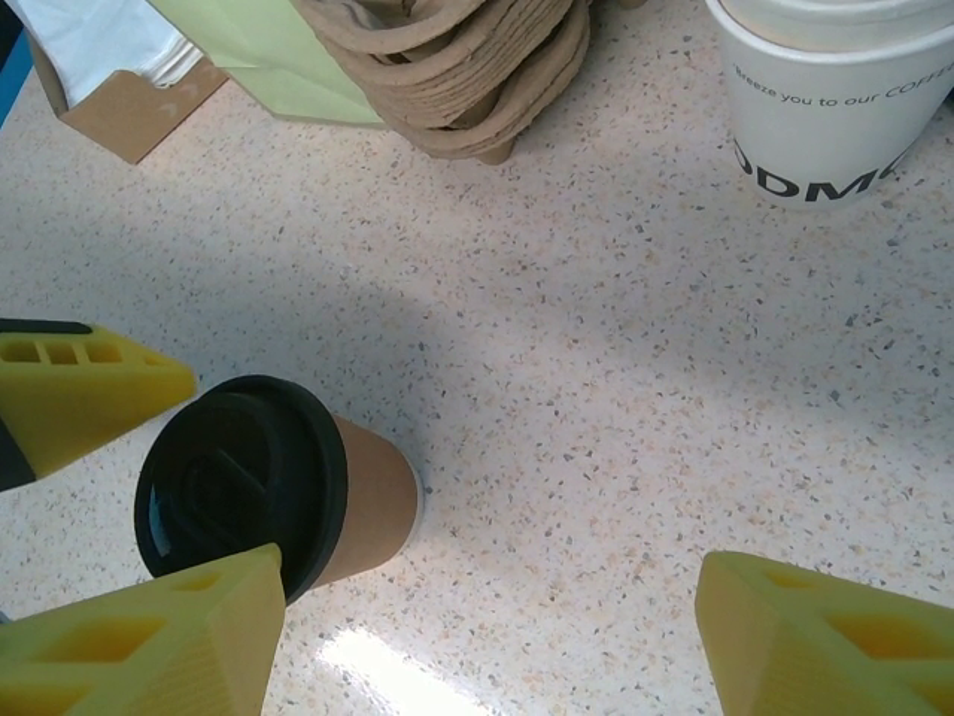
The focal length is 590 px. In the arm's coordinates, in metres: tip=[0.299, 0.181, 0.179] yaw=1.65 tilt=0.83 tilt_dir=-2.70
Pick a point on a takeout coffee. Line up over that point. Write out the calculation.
Takeout coffee: at (285, 500)
Where the gripper would land: (633, 559)
Gap right in the picture ~ -0.095 m
Gap up in the picture ~ 0.020 m
Picture right, in the arm's axes = (cos(yaw), sin(yaw)) = (cos(1.65), sin(1.65)) = (-0.079, 0.997)
Picture up, in the arm's axes = (-sin(yaw), cos(yaw)) = (-0.997, -0.079)
Move = gap right * picture right + gap up * picture up = -0.095 * (-0.079, 0.997) + 0.020 * (-0.997, -0.079) = (-0.012, -0.096) m
New position = tip + move = (0.299, 0.181) + (-0.012, -0.096) = (0.287, 0.085) m
Length of the move = sqrt((-0.012)**2 + (-0.096)**2) = 0.097 m
Lined up already (within 0.02 m)? 0.097 >= 0.02, so no
